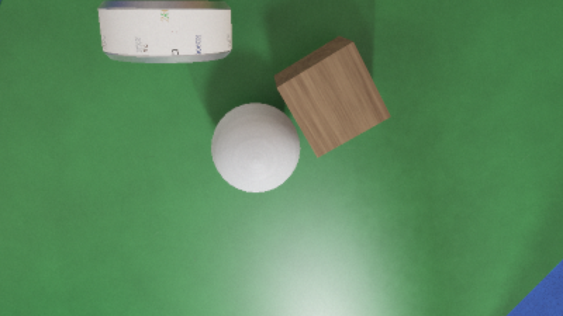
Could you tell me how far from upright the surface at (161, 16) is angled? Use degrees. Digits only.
84
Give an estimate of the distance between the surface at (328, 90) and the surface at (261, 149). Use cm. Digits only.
6.0
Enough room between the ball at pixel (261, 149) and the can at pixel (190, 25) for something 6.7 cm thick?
Nope
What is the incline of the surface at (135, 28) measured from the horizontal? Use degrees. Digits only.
16
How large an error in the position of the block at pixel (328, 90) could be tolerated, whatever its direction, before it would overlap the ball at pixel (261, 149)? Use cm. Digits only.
0.4
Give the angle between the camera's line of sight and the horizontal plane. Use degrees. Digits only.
72
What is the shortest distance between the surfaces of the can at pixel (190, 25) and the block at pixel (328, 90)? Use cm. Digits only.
3.8
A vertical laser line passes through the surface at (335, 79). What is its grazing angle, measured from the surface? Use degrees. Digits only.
90
